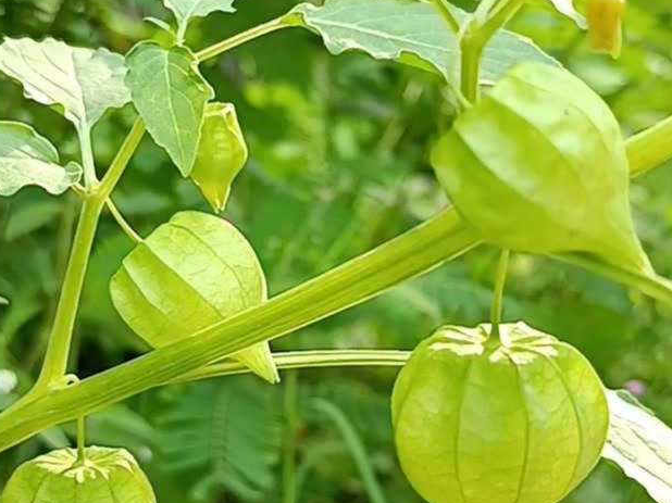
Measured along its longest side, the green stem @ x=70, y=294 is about 3 centimetres.
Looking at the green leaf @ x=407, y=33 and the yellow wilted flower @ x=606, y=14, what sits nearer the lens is the yellow wilted flower.
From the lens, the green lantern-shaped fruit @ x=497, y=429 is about 27 centimetres away.
